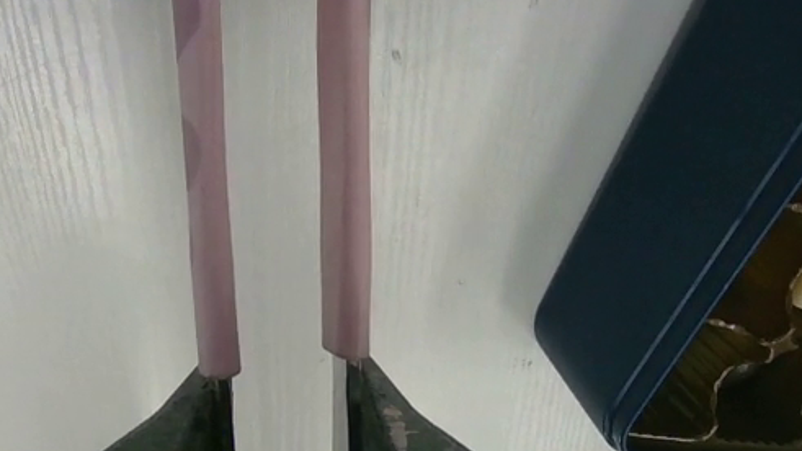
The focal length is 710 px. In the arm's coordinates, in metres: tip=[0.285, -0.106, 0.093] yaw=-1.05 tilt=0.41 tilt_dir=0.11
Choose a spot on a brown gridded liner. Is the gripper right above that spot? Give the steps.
Brown gridded liner: pixel (799, 386)
Where the gripper would land: (244, 205)
Error right in the picture: about 0.193 m
Error up in the picture: about -0.069 m
Picture right, in the arm's axes = (cos(yaw), sin(yaw)) = (cos(-1.05), sin(-1.05)) = (0.498, -0.867)
Picture up, in the arm's axes = (-sin(yaw), cos(yaw)) = (0.867, 0.498)
Move = error right * picture right + error up * picture up = 0.193 * (0.498, -0.867) + (-0.069) * (0.867, 0.498) = (0.036, -0.202) m
Goal = tip + move = (0.285, -0.106) + (0.036, -0.202) = (0.321, -0.308) m
Length of the move = sqrt(0.036^2 + (-0.202)^2) = 0.205 m
Lined up (within 0.02 m)? 0.205 >= 0.02, so no
